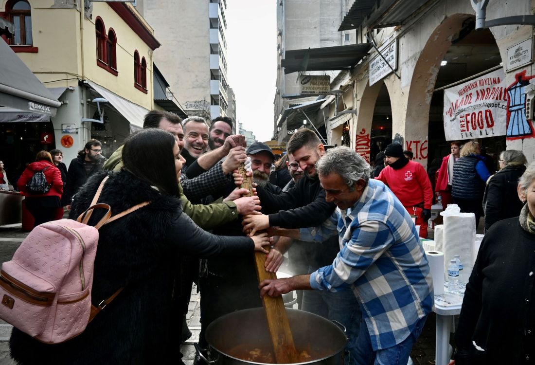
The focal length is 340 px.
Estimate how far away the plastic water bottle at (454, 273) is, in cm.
256.1
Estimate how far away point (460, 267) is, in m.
2.69
